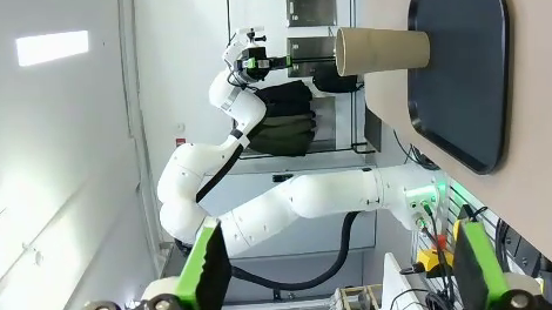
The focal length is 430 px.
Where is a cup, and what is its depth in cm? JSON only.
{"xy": [365, 49], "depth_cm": 68.5}
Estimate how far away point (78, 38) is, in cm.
299.2
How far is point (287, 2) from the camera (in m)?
4.228
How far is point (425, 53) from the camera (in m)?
0.716
